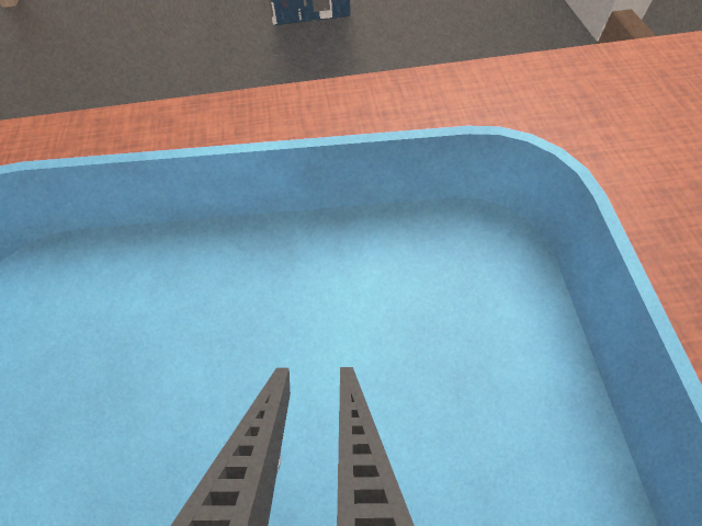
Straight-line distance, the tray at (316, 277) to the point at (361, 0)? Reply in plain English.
It comes to 206.3 centimetres.

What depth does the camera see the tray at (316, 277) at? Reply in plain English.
About 22.0 centimetres.

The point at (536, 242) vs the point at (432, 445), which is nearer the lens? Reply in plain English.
Going with the point at (432, 445).

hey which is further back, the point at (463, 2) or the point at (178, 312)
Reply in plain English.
The point at (463, 2), I'd say.

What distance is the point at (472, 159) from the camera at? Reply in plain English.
It's roughly 21.9 centimetres from the lens.

